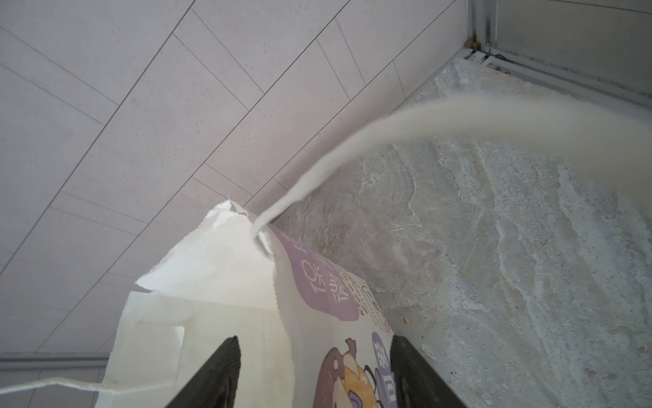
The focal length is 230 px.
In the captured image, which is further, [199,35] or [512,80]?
[512,80]

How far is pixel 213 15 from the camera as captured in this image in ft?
0.975

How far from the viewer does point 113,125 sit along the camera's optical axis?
1.099ft

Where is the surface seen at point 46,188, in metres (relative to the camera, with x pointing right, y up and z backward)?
(-0.417, 0.047, -0.355)

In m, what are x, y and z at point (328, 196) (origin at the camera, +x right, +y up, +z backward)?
(0.030, 0.045, -0.479)

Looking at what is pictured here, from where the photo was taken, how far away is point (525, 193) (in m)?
0.291

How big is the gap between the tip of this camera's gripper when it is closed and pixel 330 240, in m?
0.342

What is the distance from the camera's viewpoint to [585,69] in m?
0.343

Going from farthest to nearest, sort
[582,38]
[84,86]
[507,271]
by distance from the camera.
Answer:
[582,38], [84,86], [507,271]

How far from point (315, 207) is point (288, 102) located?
0.641 feet

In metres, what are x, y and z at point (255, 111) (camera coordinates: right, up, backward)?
(-0.102, 0.175, -0.394)

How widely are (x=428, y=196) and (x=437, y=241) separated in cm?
7.1

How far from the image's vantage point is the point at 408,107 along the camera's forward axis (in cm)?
45.3

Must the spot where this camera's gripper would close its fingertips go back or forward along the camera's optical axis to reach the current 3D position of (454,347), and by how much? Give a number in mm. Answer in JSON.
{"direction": "forward", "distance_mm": 179}

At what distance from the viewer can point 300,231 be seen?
48.7 centimetres

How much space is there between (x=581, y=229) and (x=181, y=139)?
549 mm

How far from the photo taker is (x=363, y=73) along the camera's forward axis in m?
0.417

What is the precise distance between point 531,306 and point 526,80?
313 millimetres

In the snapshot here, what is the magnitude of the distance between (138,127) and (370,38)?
0.392m

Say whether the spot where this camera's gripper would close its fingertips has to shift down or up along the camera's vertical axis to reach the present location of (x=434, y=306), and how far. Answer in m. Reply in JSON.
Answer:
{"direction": "down", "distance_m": 0.056}

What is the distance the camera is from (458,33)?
429mm

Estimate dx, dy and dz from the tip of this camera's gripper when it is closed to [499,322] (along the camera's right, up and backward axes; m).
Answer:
(0.213, -0.058, -0.166)

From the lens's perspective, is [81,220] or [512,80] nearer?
[512,80]

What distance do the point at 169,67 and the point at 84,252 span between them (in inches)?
15.08

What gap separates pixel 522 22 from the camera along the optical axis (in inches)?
14.72

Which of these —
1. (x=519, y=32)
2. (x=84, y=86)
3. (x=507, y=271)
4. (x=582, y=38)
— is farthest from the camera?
(x=519, y=32)

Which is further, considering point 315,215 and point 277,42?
point 315,215
